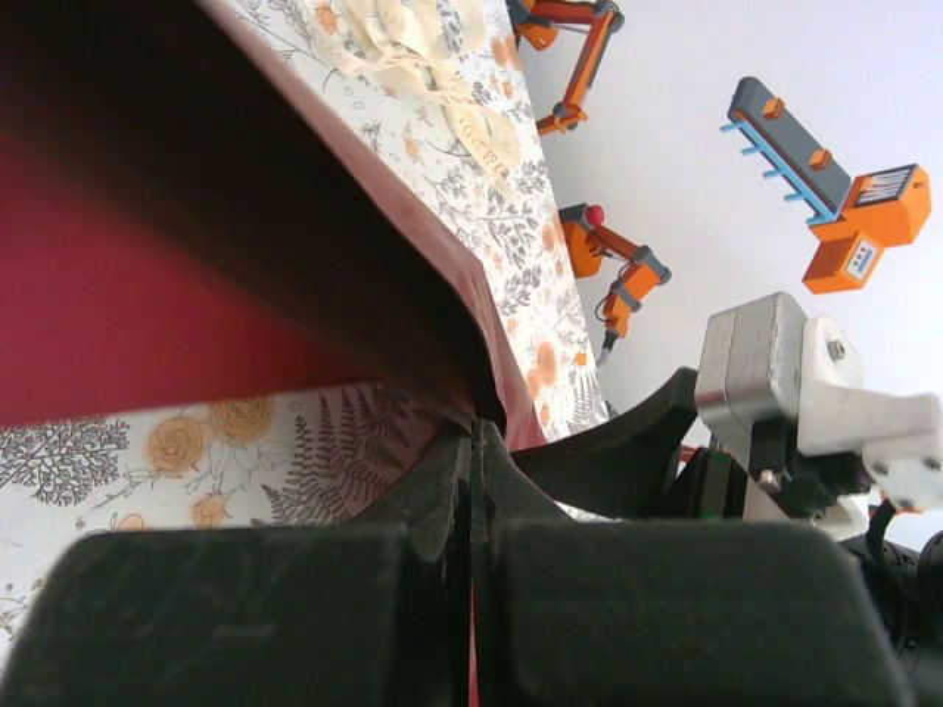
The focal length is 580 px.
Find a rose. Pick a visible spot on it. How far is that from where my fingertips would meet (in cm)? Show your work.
Where the fingertips would meet: at (470, 427), depth ≈ 14.9 cm
Rose: at (240, 420), depth ≈ 31.5 cm
Ahead = object depth - fingertip depth = 31.5 - 14.9 = 16.6 cm
Right of the fingertips ≈ -12.4 cm
Down from the fingertips ≈ 1.7 cm
Total distance = sqrt(ahead^2 + right^2 + down^2) = sqrt(16.6^2 + (-12.4)^2 + 1.7^2) = 20.8 cm
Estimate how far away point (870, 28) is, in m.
0.535
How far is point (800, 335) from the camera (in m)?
0.156
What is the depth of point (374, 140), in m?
0.425
